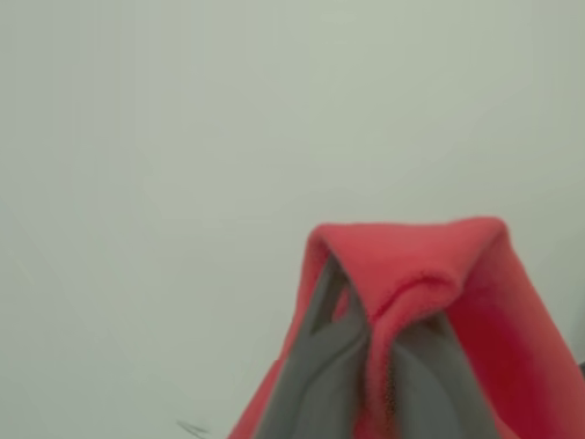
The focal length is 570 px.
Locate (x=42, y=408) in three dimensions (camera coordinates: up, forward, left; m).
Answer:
(-0.138, 0.460, 0.181)

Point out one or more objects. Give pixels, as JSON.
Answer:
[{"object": "red cloth", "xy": [441, 278]}]

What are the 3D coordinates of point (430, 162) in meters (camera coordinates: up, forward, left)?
(0.047, 0.456, -0.114)

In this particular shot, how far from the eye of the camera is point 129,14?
351mm

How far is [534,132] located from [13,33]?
39.4 cm

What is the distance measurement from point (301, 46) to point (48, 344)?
27.5 cm

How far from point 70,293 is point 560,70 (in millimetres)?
418

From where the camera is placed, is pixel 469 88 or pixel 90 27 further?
pixel 469 88

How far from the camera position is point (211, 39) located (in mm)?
370

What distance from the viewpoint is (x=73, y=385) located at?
45.8cm

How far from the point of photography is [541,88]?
17.78 inches

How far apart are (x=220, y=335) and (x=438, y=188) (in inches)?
8.41

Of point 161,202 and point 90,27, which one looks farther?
point 161,202

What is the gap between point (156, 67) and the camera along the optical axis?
1.211 ft

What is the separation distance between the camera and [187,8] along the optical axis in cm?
35.8

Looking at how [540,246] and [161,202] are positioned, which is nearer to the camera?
[161,202]

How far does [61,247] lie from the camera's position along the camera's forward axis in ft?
1.34

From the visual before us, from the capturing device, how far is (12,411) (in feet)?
1.49
